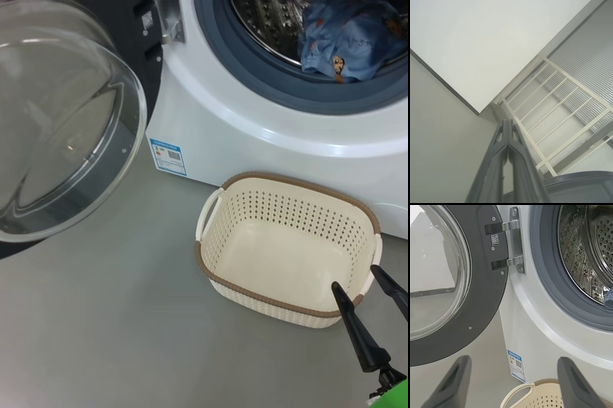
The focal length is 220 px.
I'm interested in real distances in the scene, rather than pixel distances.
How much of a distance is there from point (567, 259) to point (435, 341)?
0.422 m

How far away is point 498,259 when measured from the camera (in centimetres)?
47.4

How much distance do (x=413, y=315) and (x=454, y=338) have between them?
0.355 ft

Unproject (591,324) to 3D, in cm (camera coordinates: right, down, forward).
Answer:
(15.8, 3.7, 43.0)

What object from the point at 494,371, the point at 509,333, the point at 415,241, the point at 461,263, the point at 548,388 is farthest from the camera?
the point at 494,371

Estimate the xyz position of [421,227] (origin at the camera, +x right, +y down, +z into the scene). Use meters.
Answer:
(-0.153, -0.135, 0.381)

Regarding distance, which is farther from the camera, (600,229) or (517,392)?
(600,229)

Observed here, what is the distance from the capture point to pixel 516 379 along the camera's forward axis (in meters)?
0.726

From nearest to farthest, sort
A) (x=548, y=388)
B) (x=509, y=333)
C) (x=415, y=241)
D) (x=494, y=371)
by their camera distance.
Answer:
(x=415, y=241), (x=548, y=388), (x=509, y=333), (x=494, y=371)

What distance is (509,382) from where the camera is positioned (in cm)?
72.1

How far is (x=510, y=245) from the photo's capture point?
1.575ft

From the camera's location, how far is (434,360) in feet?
1.649

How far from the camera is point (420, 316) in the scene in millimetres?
447

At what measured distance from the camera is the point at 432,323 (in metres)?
0.462

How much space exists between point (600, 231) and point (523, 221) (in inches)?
12.41

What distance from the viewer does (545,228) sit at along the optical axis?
45.5 centimetres

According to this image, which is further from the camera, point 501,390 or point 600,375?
point 501,390

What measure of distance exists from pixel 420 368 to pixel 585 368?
671 millimetres

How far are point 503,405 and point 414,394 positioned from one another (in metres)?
0.427

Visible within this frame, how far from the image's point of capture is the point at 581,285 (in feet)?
2.116

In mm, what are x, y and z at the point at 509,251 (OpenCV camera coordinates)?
(-3, -118, 483)

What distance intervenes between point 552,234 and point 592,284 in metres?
0.262
